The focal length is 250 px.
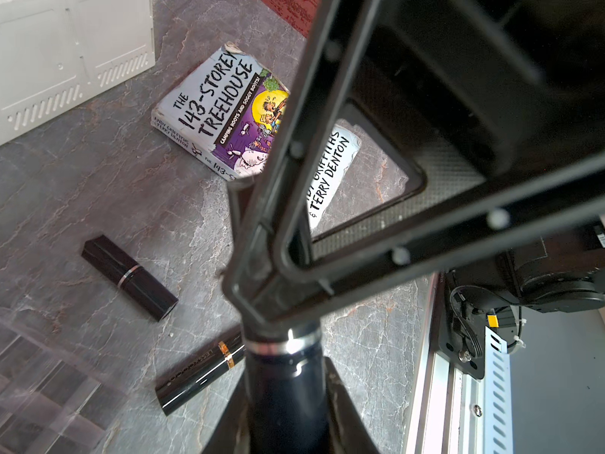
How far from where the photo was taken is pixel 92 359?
0.168 metres

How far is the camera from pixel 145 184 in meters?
0.230

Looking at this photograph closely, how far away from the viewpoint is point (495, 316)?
339 mm

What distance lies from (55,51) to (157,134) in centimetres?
8.9

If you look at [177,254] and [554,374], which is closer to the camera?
[177,254]

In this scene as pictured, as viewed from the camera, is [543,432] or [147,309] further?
[543,432]

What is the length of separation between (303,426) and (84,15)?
0.966ft

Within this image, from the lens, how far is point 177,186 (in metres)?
0.243

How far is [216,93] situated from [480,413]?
0.435 m

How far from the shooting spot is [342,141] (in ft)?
1.015

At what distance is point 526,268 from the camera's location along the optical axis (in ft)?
0.826

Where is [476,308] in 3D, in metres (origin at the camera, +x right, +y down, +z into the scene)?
(0.210, 0.092, 0.321)

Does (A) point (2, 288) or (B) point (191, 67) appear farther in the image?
(B) point (191, 67)

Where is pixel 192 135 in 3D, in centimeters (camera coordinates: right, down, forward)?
(-11.0, -8.5, 24.8)

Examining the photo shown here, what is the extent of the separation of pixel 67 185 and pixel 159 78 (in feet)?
0.504

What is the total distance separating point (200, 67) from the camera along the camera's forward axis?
27.1 centimetres

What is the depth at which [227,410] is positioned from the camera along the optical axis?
0.225 ft

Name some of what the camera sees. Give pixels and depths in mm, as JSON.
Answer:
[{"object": "organizer", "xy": [8, 373], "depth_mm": 148}]
